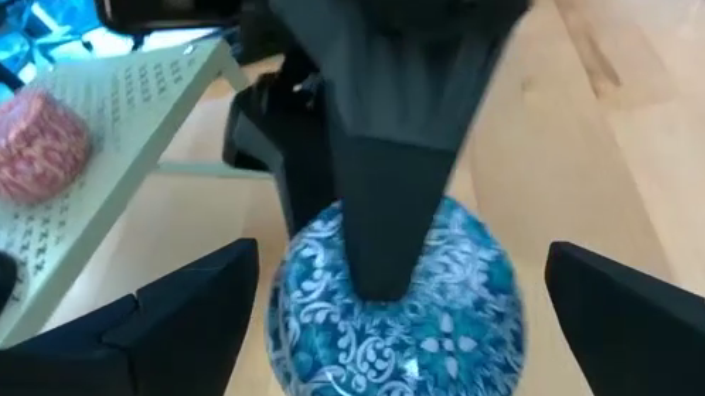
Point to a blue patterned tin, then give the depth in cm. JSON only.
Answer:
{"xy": [395, 310], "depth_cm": 10.2}

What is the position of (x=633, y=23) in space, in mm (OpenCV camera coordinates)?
(221, -138, 350)

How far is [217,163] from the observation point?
1.488 feet

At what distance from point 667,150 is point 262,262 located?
0.287m

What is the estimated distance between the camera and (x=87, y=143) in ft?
0.860

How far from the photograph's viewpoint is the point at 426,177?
0.102 meters

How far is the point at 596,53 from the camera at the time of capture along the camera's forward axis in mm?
346

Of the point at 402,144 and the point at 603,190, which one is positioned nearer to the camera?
the point at 402,144

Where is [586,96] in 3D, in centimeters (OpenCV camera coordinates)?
(17.0, -7.3, 32.6)

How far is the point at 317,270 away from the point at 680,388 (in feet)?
0.219

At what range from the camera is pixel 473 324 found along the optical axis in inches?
4.11

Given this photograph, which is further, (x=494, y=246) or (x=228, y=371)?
(x=494, y=246)

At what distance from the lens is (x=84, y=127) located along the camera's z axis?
26.3cm

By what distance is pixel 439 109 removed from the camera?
10.4cm

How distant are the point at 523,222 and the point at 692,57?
17.4 cm

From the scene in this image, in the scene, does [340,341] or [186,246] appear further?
[186,246]

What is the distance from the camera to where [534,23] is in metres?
0.393

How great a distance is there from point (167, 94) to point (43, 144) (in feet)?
0.235
